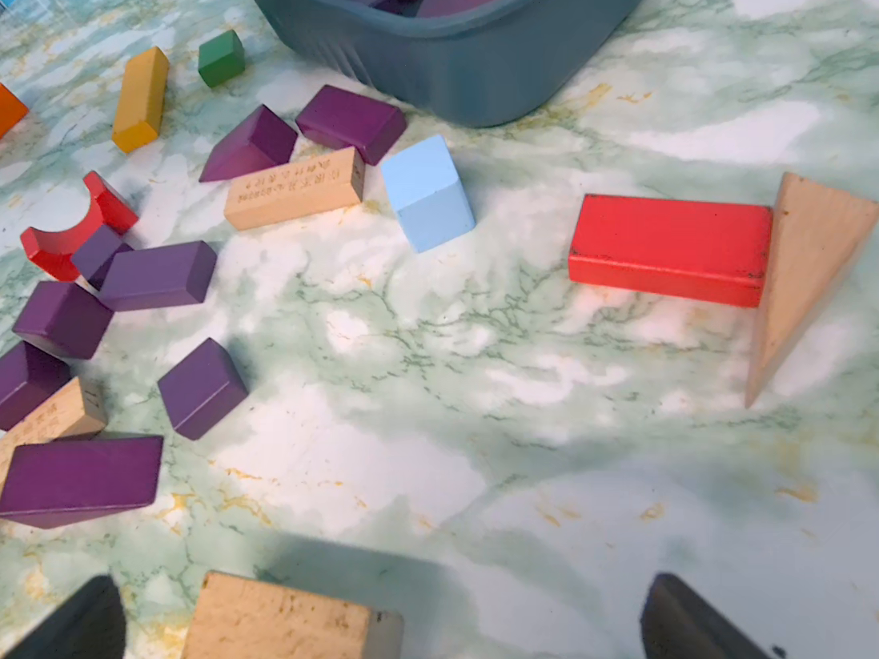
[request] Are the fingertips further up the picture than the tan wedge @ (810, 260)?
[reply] No.
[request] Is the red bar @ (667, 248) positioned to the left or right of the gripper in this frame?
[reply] Right!
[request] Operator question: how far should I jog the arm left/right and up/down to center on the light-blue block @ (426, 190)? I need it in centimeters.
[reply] 2.2 cm right and 2.7 cm up should do it.
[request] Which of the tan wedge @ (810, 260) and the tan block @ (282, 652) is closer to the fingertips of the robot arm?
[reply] Nearer: the tan block
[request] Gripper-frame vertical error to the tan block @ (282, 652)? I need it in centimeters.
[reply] The up/down move of the end effector in its own frame that lines it up with the tan block @ (282, 652) is 6.3 cm down.
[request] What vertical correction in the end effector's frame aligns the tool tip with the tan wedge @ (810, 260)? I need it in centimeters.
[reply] In the gripper frame, the vertical correction needed to align with the tan wedge @ (810, 260) is 2.9 cm up.
